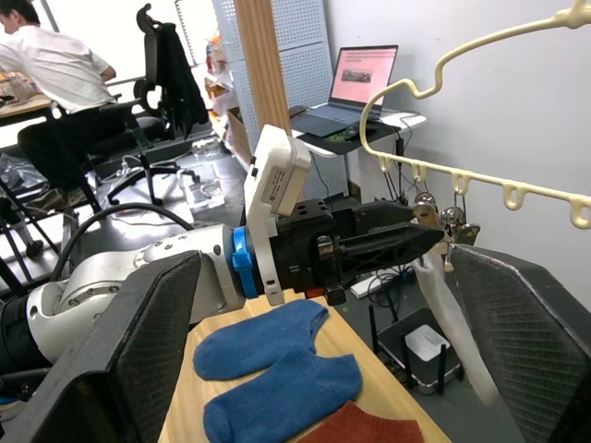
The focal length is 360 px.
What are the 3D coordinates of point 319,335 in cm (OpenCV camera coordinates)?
(3.2, 14.6, 44.9)

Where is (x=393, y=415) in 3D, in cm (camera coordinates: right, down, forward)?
(9.6, 19.1, 34.4)

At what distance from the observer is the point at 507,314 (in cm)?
7.8

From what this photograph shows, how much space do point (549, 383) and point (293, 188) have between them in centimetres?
15.5

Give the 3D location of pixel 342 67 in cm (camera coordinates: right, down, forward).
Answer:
(21.3, -67.9, 160.5)

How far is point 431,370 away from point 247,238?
995mm

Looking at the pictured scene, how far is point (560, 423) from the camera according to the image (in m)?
0.064

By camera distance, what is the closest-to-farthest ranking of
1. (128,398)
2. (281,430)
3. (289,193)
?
(128,398) < (289,193) < (281,430)

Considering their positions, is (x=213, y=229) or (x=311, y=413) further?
(x=311, y=413)

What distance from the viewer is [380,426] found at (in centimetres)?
33.3

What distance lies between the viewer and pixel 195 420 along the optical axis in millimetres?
382

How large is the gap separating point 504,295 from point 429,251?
0.167 metres

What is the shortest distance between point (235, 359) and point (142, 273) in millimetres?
385

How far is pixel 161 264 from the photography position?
8.8cm

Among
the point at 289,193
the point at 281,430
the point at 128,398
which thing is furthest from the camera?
the point at 281,430

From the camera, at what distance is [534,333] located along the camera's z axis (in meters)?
0.069

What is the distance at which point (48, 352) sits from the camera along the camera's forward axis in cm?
21.5

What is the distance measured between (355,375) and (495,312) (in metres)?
0.336

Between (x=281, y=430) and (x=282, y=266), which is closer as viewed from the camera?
(x=282, y=266)

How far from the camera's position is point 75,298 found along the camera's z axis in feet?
0.715

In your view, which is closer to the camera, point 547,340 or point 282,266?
point 547,340

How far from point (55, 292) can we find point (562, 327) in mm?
270

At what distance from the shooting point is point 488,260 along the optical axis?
0.087 meters
